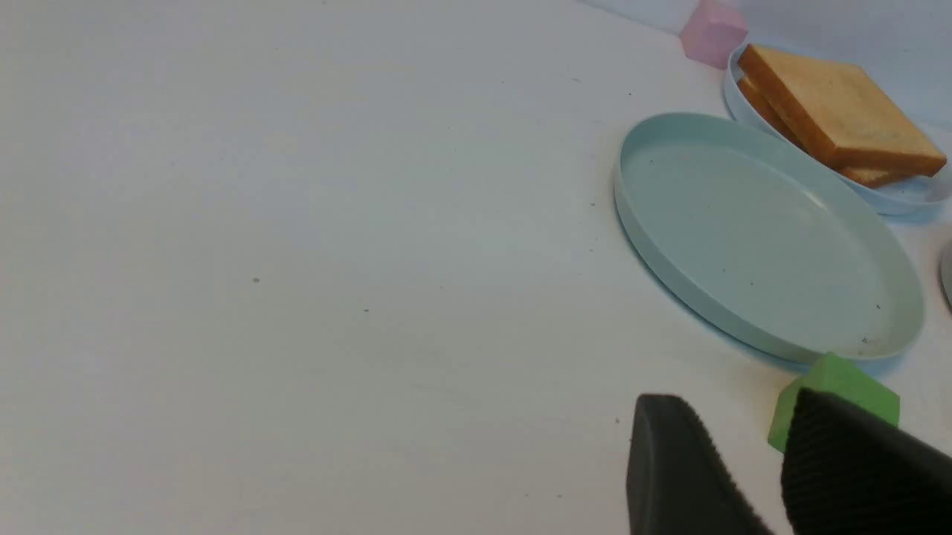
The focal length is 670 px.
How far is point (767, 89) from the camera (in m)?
0.47
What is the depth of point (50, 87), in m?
0.28
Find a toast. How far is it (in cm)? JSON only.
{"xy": [854, 131], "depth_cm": 45.0}
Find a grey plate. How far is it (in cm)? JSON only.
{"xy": [761, 240], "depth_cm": 37.7}
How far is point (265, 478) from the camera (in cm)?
20.0
